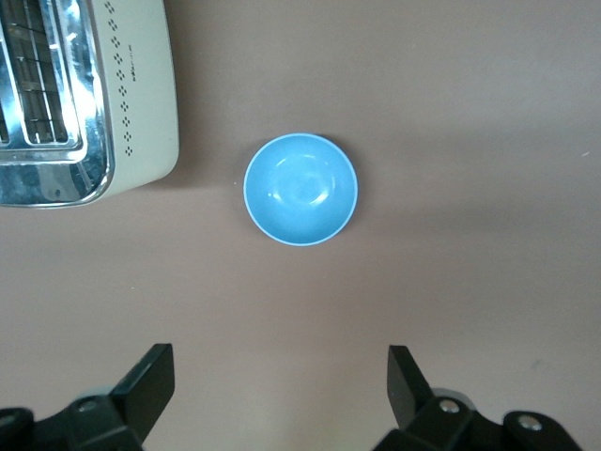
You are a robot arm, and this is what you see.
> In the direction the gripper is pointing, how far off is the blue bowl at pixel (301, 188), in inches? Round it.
around 12 in
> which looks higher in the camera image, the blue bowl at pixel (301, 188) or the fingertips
the blue bowl at pixel (301, 188)
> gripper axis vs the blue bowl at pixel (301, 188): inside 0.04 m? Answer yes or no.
no
